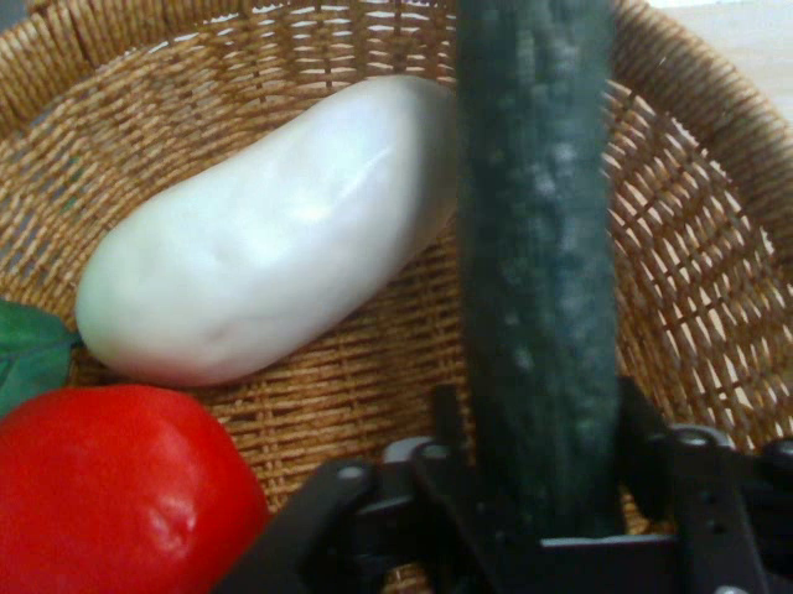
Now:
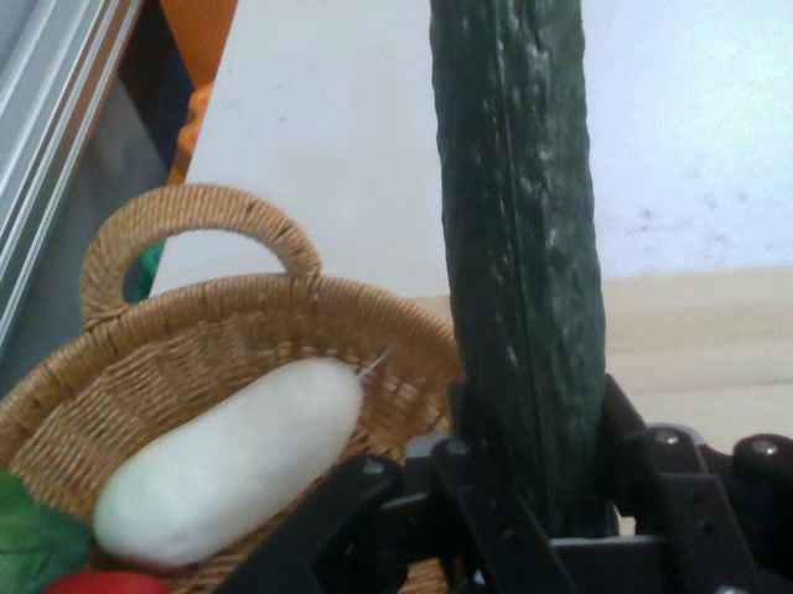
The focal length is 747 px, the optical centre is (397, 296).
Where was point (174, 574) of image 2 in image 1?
[206, 395]
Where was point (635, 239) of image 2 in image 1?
out of view
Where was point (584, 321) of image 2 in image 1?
moved
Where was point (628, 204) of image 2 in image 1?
out of view
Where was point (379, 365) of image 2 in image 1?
hidden
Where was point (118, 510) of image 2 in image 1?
[117, 291]
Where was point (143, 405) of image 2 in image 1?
[133, 160]
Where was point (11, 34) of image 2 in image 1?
out of view
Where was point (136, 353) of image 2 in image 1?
[119, 65]
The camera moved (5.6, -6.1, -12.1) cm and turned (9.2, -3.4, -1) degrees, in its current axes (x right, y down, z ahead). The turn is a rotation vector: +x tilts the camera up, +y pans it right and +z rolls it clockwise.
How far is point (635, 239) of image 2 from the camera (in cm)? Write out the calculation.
In image 1: out of view, so can't triangulate
Estimated depth ≈ 45.9 cm
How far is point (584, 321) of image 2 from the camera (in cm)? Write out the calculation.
In image 1: it moved, so can't triangulate
Estimated depth ≈ 15.0 cm
